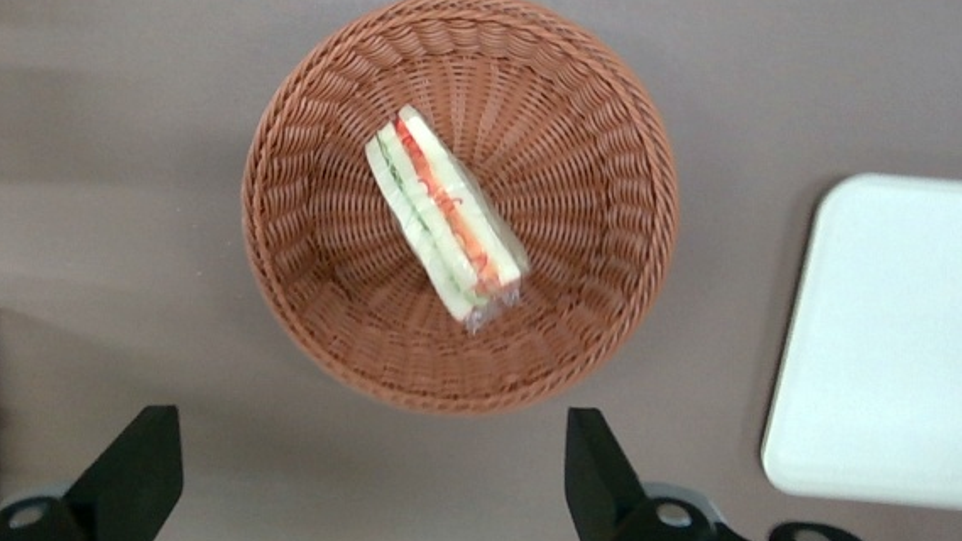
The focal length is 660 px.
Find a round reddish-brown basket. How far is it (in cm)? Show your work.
Position in the image: (533, 103)
Edge pixels: (244, 221), (675, 185)
Span in the image = √((675 − 244)² + (221 − 185)²) = 433 px
Physical span ≈ 29.0 cm
Distance from the camera = focal length × physical span ÷ span in the image = 660 × 29.0 ÷ 433 = 44.2 cm
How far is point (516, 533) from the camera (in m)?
0.563
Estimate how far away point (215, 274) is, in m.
0.517
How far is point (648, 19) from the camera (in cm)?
46.2
